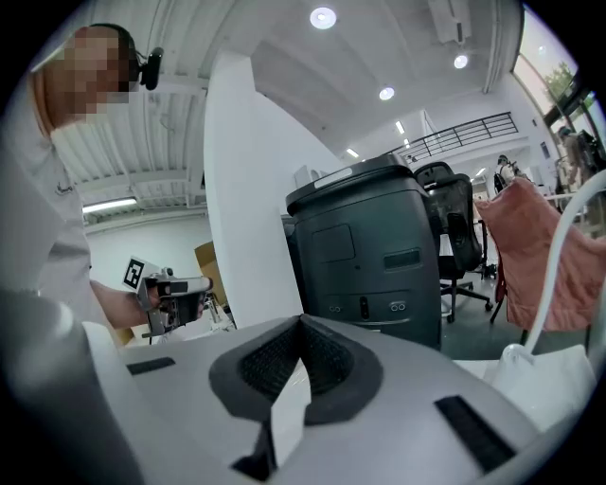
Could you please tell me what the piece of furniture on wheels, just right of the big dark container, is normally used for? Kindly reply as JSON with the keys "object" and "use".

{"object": "office chair", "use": "sitting on, usually at a desk"}

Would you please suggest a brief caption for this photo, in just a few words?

Gripper's view of a bright workspace

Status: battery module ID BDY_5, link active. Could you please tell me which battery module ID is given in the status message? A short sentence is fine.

The battery module ID is BDY_5.

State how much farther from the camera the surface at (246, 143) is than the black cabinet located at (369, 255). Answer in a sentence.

Depth-wise, the surface at (246, 143) exceeds the black cabinet located at (369, 255) by 6.7 cm.

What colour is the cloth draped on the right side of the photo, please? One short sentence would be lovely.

The draped cloth is a dusty pink.

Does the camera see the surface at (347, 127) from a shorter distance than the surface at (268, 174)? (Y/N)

N.

